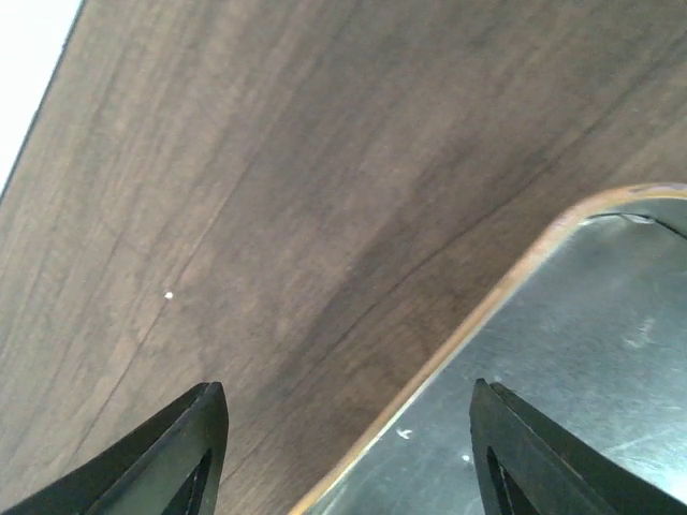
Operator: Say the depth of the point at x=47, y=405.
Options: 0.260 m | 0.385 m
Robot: 0.260 m
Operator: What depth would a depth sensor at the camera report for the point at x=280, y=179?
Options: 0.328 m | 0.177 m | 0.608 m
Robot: 0.177 m
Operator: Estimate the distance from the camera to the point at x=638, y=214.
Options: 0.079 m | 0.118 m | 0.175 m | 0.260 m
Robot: 0.118 m
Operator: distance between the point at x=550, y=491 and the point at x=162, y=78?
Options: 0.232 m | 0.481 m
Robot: 0.232 m
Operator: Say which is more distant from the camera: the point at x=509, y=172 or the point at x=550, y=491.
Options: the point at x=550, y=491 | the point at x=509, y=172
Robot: the point at x=509, y=172
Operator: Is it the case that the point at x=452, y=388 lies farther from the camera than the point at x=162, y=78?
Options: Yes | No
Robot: No
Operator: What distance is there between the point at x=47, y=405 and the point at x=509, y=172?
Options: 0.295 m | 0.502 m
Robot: 0.295 m
